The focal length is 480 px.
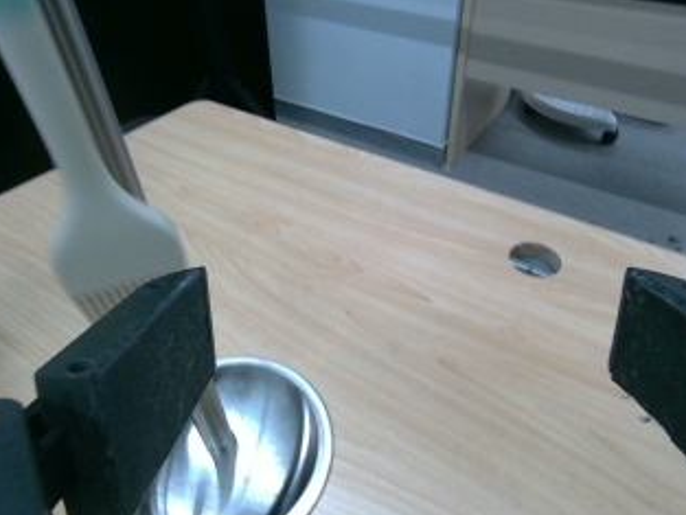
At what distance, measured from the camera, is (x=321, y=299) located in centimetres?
42.7

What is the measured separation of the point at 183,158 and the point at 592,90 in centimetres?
119.2

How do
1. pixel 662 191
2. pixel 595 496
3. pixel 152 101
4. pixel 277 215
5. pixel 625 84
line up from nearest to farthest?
pixel 595 496 → pixel 277 215 → pixel 625 84 → pixel 662 191 → pixel 152 101

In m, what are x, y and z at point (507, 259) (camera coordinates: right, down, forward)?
(0.161, 0.002, 0.458)

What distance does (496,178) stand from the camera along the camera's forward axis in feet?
5.332

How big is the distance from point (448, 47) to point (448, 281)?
1229mm

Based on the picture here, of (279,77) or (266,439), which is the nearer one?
(266,439)

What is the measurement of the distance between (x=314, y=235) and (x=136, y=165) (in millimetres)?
261

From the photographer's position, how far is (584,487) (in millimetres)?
294

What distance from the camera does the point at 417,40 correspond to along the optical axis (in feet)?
4.898

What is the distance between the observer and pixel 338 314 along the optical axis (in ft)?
1.355

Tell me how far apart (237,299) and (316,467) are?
0.175m

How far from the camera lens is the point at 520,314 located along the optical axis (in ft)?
1.329

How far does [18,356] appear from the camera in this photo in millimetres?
394

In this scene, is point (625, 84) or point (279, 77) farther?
point (279, 77)

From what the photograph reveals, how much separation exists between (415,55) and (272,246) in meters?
1.260

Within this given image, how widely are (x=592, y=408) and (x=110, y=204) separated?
341 millimetres

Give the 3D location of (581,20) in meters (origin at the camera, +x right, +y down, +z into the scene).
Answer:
(0.636, -0.631, 1.224)

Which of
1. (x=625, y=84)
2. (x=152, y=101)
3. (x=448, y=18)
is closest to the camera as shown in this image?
(x=625, y=84)

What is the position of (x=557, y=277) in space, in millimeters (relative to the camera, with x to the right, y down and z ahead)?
(202, 19, 437)

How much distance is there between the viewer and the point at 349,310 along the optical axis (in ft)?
1.362

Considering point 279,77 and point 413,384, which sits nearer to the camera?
point 413,384

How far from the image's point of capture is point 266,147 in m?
0.630
